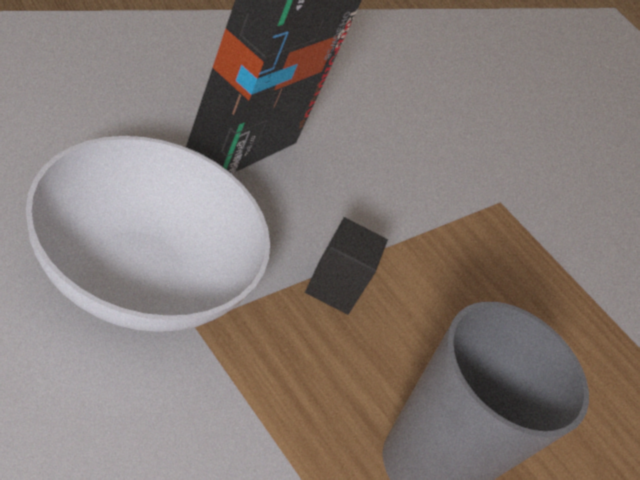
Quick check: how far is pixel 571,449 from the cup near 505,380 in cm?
11.0

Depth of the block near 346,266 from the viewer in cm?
52.8

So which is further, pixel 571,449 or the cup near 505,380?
pixel 571,449

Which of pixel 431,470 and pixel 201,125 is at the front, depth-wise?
pixel 431,470

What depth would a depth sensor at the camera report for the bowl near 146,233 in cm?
53.5

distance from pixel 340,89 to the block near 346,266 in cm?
25.2

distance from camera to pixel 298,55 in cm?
55.3

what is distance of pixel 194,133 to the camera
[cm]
59.3

